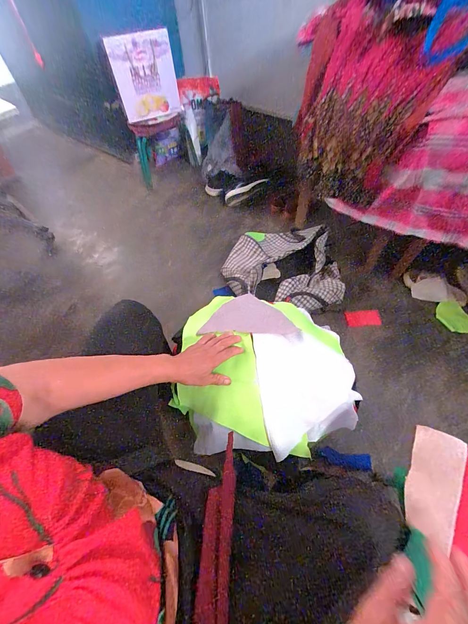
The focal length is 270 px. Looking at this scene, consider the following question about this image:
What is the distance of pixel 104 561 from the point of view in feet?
0.755

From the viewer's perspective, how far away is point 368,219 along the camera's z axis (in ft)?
3.142

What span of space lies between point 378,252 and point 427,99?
0.459 meters

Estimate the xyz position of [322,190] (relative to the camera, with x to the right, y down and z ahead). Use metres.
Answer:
(0.344, -0.468, 1.043)

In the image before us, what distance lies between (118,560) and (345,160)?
1.102 metres

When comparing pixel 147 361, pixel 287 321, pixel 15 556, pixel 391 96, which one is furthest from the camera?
pixel 391 96

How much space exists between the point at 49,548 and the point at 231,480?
9.65 inches

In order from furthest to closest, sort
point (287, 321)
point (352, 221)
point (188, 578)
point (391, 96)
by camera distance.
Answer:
point (352, 221) > point (391, 96) > point (287, 321) > point (188, 578)

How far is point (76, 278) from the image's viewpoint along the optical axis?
1232 millimetres

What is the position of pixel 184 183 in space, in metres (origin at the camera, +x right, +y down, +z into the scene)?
(-0.300, -0.773, 1.626)

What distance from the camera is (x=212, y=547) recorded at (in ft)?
1.121

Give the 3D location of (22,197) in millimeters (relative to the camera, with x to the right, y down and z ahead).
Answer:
(-1015, -550, 1296)

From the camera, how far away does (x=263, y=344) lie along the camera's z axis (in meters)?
0.580

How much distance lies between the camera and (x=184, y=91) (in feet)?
4.635

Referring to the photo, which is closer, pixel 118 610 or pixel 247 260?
pixel 118 610

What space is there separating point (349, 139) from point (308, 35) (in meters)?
0.310

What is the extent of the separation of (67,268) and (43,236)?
0.825 feet

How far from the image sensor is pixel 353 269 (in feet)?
3.506

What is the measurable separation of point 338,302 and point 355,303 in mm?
73

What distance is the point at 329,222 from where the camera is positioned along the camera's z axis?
1078 mm

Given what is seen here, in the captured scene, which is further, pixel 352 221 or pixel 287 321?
pixel 352 221

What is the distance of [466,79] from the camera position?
2.113 ft

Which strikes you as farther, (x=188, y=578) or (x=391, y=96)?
(x=391, y=96)
